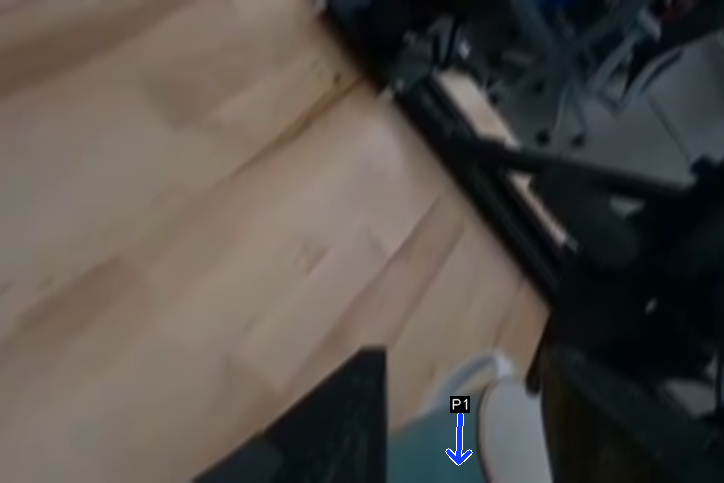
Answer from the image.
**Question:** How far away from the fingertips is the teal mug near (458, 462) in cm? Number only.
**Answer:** 31.6

